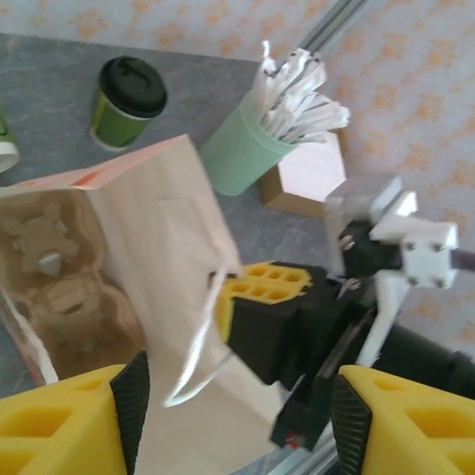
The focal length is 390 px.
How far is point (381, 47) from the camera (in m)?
0.771
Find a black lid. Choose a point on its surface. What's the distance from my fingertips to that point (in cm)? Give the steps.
Where the fingertips would meet: at (236, 382), depth ≈ 9.4 cm
Black lid: at (132, 83), depth ≈ 48.6 cm
Ahead = object depth - fingertip depth = 48.6 - 9.4 = 39.2 cm
Right of the fingertips ≈ -12.6 cm
Down from the fingertips ≈ -22.9 cm
Distance = √(ahead² + right² + down²) = √(39.2² + (-12.6)² + (-22.9)²) = 47.1 cm
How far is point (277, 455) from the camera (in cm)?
53.3
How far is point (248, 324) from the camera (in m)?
0.211
